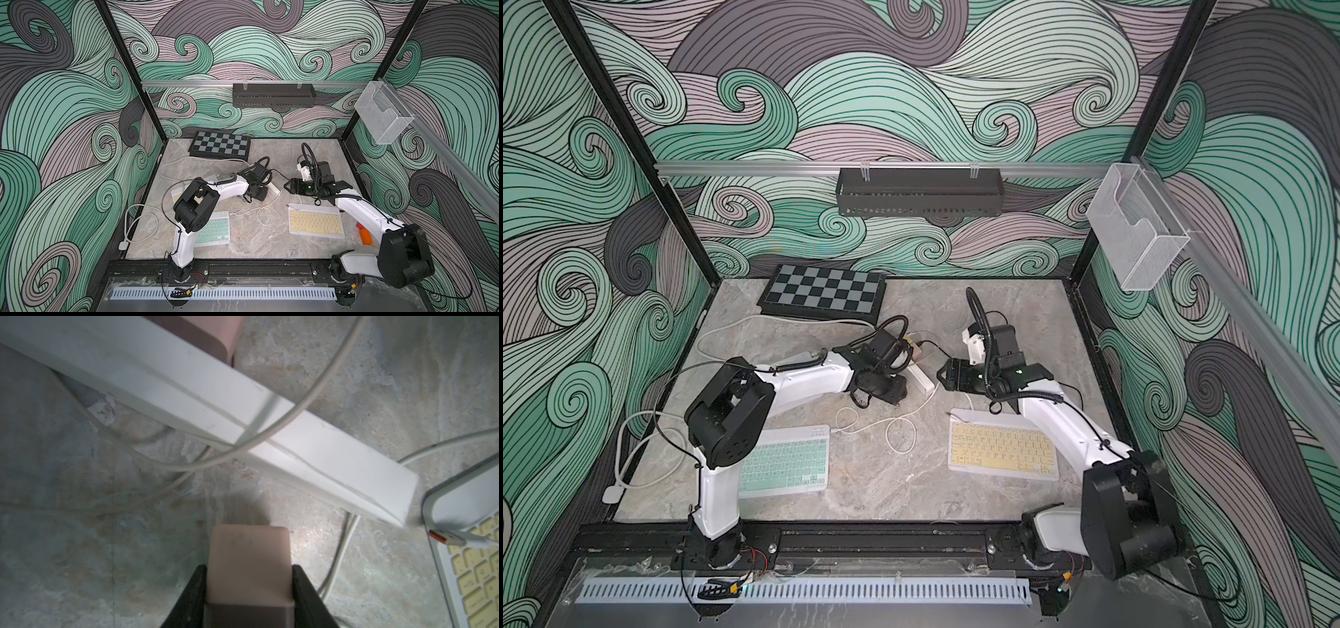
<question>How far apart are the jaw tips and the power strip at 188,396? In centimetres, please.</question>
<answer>8.6cm</answer>
